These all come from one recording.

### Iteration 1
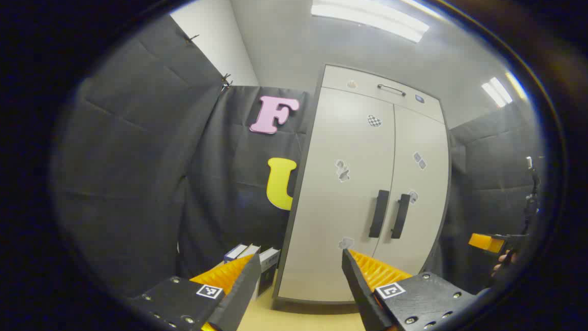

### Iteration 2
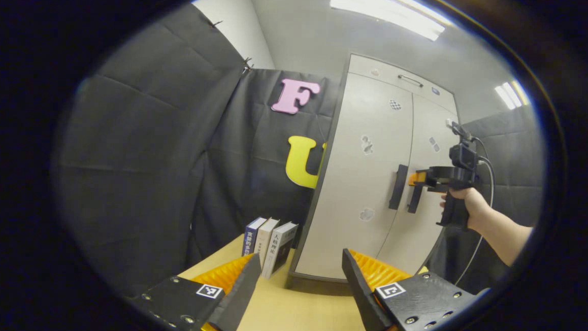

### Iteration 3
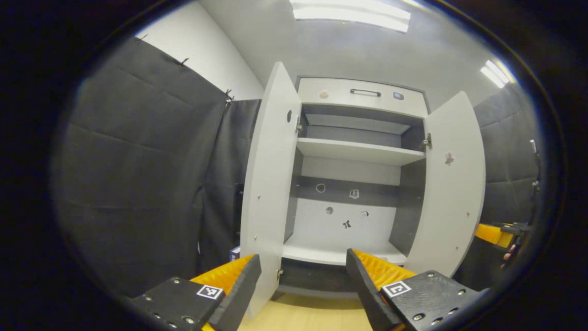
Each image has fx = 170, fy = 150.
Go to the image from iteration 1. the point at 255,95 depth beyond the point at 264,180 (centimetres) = 16
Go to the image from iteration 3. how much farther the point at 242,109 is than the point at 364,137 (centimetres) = 49
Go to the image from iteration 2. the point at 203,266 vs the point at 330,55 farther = point at 330,55
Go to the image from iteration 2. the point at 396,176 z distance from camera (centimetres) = 44
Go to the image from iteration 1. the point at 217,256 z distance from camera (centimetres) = 83
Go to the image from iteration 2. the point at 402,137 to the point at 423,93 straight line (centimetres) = 29
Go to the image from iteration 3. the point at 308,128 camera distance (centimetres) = 71
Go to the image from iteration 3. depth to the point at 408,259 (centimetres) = 35
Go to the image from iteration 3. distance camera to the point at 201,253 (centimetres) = 92
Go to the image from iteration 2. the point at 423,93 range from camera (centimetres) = 45
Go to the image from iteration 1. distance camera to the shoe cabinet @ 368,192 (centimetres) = 44
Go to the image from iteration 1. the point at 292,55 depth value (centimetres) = 196
